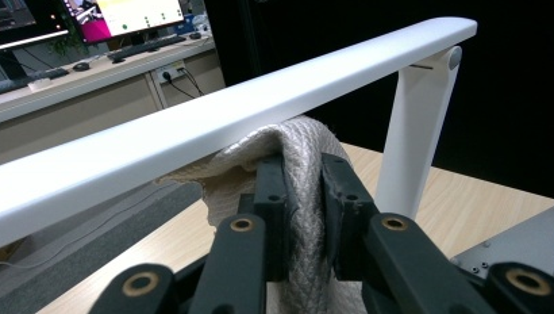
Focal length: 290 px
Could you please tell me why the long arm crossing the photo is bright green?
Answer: The long arm crossing the photo is actually white, not bright green.
What's the z-distance of the point @ (301, 149) from the camera?
Answer: 0.09 meters
Quick one: depth of the point @ (227, 123)?
Answer: 0.09 meters
what's the real distance the point @ (227, 123) to point (129, 48)
Answer: 1.97 meters
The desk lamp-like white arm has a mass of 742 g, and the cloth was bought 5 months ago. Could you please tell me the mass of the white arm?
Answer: The white arm has a mass of 742 g.
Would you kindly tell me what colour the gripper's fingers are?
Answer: The gripper's fingers are black.
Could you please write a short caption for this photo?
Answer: A robot gripper pinches a textured cloth beneath a long white arm in an office.
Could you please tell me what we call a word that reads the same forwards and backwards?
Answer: A palindrome
